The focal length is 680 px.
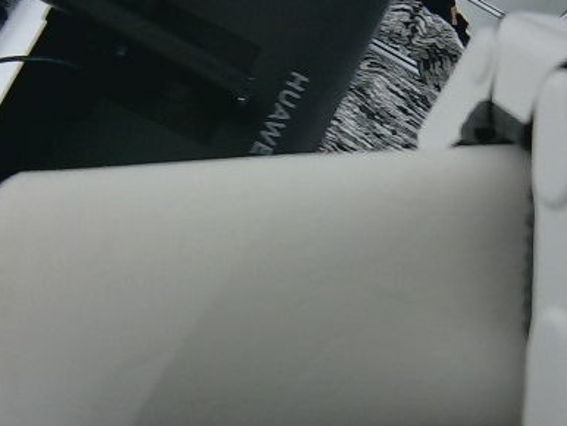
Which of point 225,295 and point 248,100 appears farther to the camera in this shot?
point 248,100

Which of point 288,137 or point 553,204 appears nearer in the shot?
point 553,204

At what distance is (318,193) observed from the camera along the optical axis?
11.2cm

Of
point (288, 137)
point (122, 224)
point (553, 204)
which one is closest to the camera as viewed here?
point (553, 204)

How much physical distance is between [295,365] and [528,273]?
3.9 centimetres

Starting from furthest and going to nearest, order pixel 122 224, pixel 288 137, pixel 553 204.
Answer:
pixel 288 137 → pixel 122 224 → pixel 553 204

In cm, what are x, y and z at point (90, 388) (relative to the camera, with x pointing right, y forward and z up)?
(-3.1, 11.2, -2.8)

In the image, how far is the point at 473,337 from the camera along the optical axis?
0.335 feet

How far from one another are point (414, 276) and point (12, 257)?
6.7 cm

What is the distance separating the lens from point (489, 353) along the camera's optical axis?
10.2 cm

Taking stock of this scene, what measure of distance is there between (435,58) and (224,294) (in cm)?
160.9

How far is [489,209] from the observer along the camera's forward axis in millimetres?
107

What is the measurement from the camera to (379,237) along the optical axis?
4.19 inches

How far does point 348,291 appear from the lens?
0.105m

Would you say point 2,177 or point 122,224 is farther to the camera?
point 2,177

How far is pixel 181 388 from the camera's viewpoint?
0.108m

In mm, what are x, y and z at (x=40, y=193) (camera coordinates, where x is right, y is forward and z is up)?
(-43, 125, 4)

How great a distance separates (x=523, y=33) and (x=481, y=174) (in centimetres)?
2.4

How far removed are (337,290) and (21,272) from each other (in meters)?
0.052

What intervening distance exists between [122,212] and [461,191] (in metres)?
0.056

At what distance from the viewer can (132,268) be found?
112mm

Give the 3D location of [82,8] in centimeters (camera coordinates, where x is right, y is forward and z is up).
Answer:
(-18.1, 63.9, 18.7)

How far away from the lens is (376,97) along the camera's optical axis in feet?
5.095
